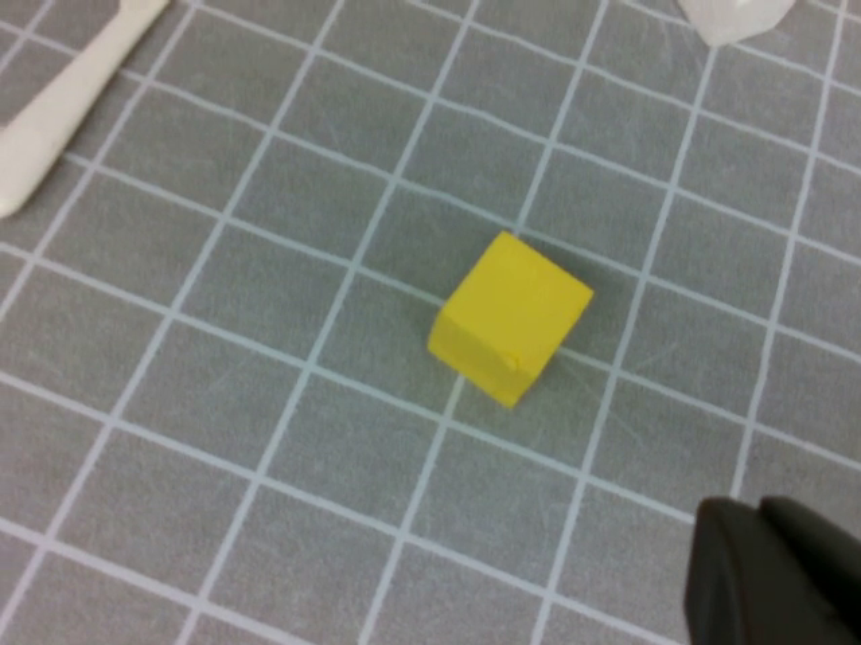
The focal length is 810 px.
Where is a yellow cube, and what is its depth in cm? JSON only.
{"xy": [515, 308], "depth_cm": 23.7}
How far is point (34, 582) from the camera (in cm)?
22.8
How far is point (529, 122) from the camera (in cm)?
30.2
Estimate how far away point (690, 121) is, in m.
0.312
